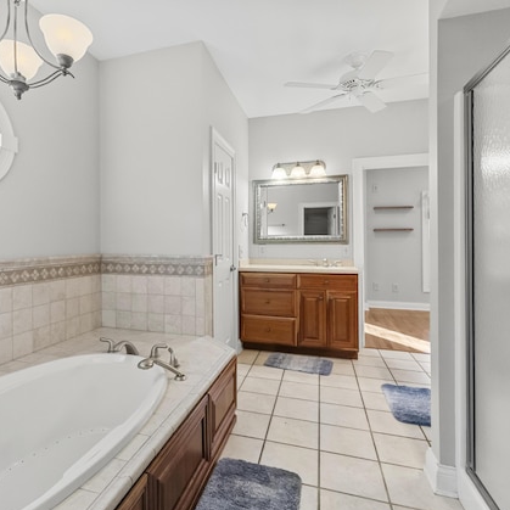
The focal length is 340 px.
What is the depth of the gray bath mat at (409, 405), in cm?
244.1
